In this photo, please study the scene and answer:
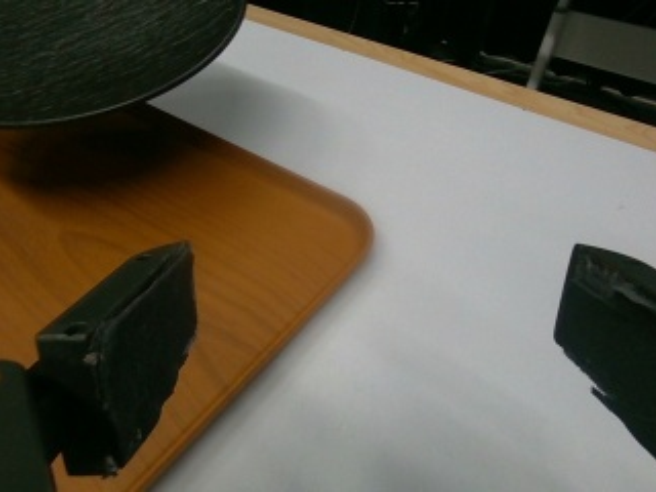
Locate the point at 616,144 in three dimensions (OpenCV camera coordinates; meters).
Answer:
(0.240, -0.084, 0.366)

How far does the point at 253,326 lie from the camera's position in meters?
0.218

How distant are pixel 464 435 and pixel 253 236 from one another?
153mm

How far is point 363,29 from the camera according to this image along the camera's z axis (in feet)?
5.274

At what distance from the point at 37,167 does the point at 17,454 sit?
31.1 cm

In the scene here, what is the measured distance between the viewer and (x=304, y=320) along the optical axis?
21.4 centimetres

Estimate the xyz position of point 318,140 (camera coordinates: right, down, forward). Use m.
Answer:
(-0.007, -0.082, 0.347)

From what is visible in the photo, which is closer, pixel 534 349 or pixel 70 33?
pixel 534 349

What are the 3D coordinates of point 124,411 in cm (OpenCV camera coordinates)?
(-3.1, 2.5, 6.8)

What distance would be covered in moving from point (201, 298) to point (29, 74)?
0.176 metres

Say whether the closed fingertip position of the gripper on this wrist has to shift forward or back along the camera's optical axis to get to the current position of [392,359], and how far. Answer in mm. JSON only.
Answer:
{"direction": "forward", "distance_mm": 99}

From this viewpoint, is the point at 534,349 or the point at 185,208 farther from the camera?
the point at 185,208

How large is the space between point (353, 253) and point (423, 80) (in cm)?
25.6

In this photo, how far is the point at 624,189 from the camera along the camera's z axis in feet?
1.051

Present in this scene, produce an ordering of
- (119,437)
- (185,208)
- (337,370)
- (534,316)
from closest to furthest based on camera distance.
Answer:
(119,437) < (337,370) < (534,316) < (185,208)

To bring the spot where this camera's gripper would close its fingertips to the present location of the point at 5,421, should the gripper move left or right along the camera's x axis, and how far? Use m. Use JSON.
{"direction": "left", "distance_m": 0.048}

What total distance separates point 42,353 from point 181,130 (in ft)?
0.970

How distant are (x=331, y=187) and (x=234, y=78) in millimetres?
186

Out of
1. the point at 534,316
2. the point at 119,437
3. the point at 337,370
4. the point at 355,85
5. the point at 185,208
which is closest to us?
the point at 119,437

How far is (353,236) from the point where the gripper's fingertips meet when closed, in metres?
0.152

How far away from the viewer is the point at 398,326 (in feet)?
0.736

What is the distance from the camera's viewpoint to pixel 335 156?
331 mm

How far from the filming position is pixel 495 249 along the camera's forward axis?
0.881 ft

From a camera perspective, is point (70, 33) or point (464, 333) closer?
point (464, 333)

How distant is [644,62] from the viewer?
145.0cm

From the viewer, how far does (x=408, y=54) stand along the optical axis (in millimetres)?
527

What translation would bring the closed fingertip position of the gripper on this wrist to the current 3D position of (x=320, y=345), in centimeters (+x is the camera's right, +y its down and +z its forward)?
(-1.3, 4.1, 10.2)
